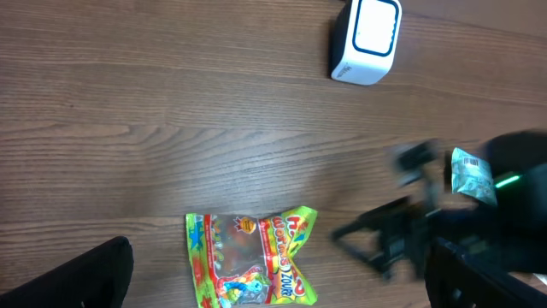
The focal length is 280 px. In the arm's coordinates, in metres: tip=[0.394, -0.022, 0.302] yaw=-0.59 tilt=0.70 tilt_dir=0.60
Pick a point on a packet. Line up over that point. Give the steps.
Packet: pixel (244, 247)
Spot straight below the gripper: (209, 218)
Error right in the picture ≈ 0.043 m
Error up in the picture ≈ -0.036 m
Picture right, in the arm's axes = (cos(yaw), sin(yaw)) = (cos(-0.59), sin(-0.59)) = (0.831, -0.556)
Picture up, in the arm's axes = (-sin(yaw), cos(yaw)) = (0.556, 0.831)
Move = error right * picture right + error up * picture up = 0.043 * (0.831, -0.556) + (-0.036) * (0.556, 0.831) = (0.016, -0.054) m
Goal = tip + move = (0.394, -0.022) + (0.016, -0.054) = (0.410, -0.076) m
Distance to move = sqrt(0.016^2 + (-0.054)^2) = 0.056 m
Lined up already (within 0.02 m)? 0.056 >= 0.02, so no
